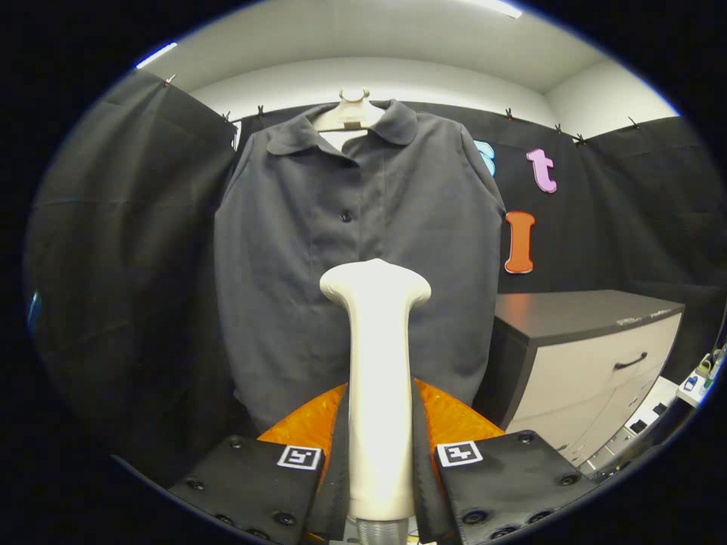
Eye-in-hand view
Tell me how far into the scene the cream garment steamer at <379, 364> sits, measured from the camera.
0.114 metres
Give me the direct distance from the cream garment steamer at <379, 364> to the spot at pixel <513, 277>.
1.161 metres
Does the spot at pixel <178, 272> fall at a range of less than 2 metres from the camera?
yep
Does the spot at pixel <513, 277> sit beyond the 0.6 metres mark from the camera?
yep
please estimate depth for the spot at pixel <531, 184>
1.000 metres
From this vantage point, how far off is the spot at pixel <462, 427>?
0.077 metres
